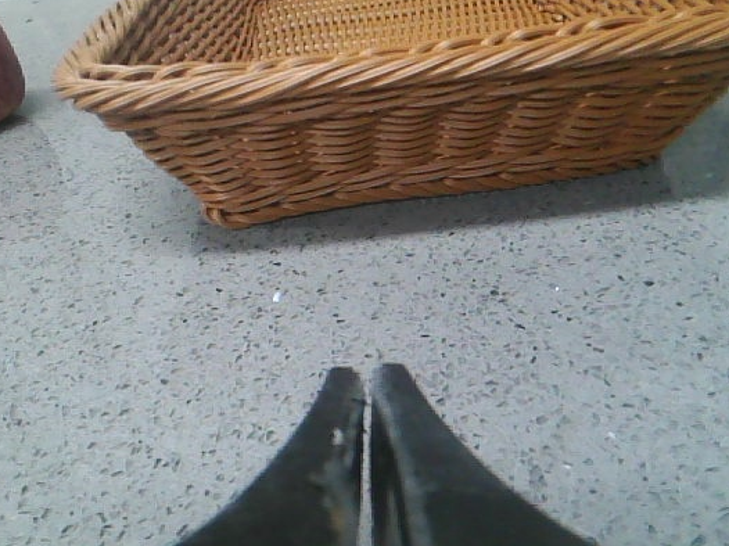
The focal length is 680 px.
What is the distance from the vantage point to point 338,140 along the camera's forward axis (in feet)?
0.722

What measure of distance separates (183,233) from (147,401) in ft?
0.279

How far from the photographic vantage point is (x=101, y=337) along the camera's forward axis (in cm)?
21.3

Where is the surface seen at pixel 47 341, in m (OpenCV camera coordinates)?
(-0.099, 0.021, 0.215)

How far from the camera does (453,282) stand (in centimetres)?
21.6

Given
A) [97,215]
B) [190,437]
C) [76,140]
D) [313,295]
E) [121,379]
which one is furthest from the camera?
[76,140]

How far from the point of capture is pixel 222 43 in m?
0.356

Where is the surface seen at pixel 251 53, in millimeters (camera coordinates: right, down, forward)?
(-65, -126, 389)

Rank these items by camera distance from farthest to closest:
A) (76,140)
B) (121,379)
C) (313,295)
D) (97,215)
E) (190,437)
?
(76,140) → (97,215) → (313,295) → (121,379) → (190,437)

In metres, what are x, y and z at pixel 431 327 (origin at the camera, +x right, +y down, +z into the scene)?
(0.020, 0.016, 0.200)

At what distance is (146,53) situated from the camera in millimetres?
271

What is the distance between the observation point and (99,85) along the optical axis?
195 mm

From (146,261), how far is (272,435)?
10.1 cm

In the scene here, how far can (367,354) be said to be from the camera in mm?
194

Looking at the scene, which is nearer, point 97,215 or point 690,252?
point 690,252

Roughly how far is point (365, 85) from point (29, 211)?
0.170 metres

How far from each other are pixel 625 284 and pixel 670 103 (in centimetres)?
6.4

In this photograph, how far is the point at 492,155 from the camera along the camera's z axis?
0.786 feet

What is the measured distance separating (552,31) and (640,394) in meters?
0.103

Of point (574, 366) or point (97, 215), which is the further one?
point (97, 215)

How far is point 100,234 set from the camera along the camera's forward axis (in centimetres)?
26.3

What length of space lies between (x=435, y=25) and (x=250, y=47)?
0.352 feet

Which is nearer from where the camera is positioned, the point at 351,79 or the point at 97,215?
the point at 351,79
